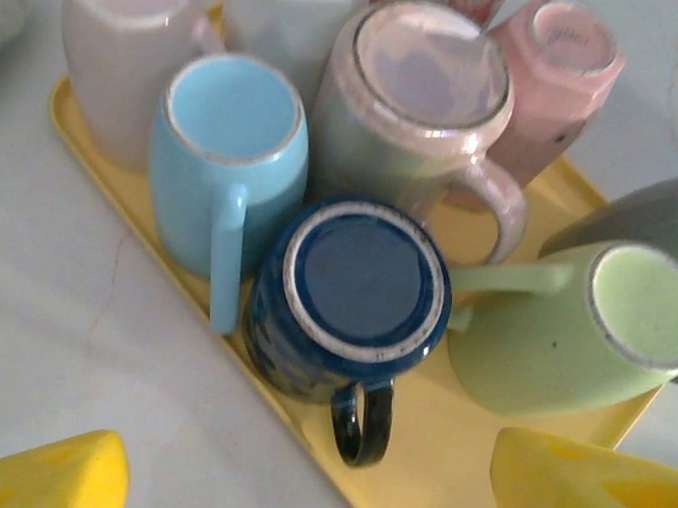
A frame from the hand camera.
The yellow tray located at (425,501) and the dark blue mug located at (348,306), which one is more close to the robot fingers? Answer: the dark blue mug
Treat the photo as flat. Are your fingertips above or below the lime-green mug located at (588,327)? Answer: below
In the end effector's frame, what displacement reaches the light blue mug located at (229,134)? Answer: left by 32 mm; up by 39 mm; forward by 130 mm
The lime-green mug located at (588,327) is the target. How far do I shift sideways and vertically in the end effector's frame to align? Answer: right by 116 mm; down by 33 mm
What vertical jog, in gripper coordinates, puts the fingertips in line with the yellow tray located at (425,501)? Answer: down by 148 mm
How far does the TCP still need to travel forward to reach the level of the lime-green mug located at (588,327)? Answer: ~100 mm
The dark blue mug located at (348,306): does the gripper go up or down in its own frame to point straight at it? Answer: down
